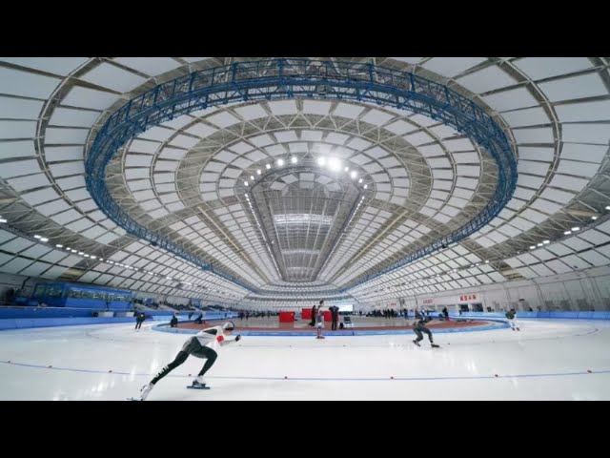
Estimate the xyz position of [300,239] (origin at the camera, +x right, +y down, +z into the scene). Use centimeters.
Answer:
(-70, 163, 4366)

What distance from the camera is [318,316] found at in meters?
14.8

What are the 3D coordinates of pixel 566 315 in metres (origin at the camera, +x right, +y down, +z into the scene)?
(30.01, 9.89, 30.70)

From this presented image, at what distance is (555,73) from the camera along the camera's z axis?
10.4m

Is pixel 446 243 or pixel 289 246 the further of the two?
pixel 289 246

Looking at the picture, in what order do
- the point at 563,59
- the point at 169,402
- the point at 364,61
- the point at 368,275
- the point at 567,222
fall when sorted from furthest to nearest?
the point at 368,275 > the point at 567,222 > the point at 364,61 > the point at 563,59 > the point at 169,402

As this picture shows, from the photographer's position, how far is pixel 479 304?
44156 millimetres

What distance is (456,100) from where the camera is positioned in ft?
41.3

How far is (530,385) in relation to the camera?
16.4 feet

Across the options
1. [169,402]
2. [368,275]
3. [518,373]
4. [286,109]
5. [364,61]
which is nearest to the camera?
[169,402]

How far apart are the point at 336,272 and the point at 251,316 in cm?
2924

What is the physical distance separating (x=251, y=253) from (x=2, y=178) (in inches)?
1249

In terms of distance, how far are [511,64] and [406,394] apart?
41.4ft

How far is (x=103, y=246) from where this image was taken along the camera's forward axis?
32.0 metres

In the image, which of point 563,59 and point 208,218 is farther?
point 208,218

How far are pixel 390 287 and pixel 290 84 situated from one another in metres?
59.6

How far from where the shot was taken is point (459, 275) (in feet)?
143

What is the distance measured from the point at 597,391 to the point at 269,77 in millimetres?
12971

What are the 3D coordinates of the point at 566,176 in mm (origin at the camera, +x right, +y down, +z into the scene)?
(16801, -3336, 17188)

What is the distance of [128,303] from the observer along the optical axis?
42.8 m

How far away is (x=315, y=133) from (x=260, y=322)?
79.3 ft

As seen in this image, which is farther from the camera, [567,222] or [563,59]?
[567,222]

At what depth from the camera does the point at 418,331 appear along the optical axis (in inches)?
441
